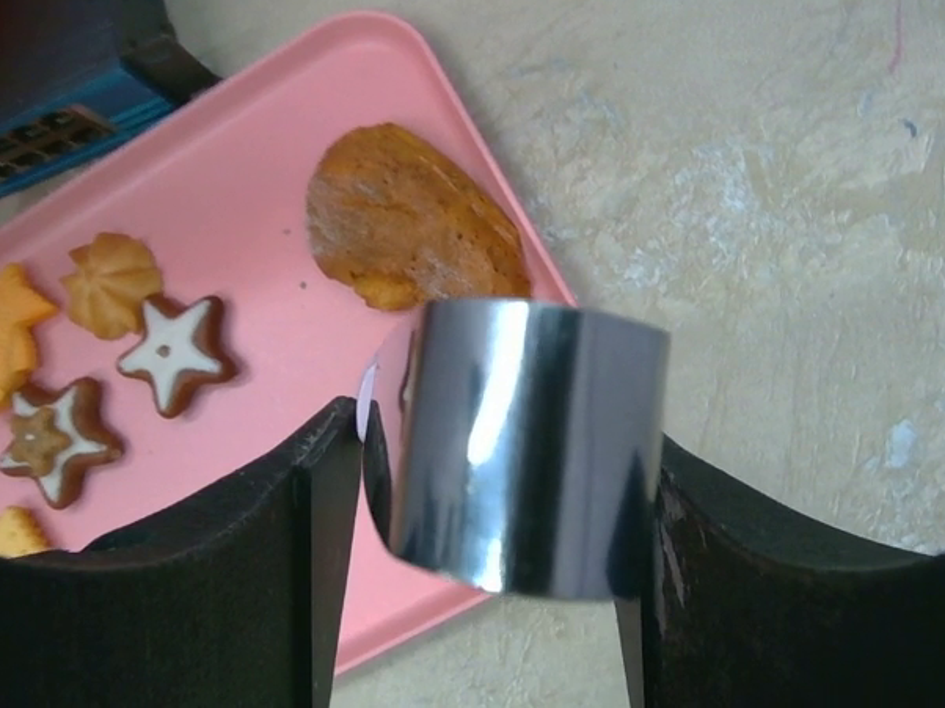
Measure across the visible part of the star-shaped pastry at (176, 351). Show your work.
Physical size: about 4.3 cm
Endpoints: (176, 305), (176, 415)
Size in pixels = 415 - 305 = 110 px
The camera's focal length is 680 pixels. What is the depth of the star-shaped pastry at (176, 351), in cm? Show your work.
Distance = focal length * physical size / size in pixels = 680 * 4.3 / 110 = 26.6 cm
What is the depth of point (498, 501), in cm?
9.6
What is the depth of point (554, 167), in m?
0.254
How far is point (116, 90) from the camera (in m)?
0.254
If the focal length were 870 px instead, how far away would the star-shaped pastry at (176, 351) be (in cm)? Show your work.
Distance = focal length * physical size / size in pixels = 870 * 4.3 / 110 = 34.0 cm
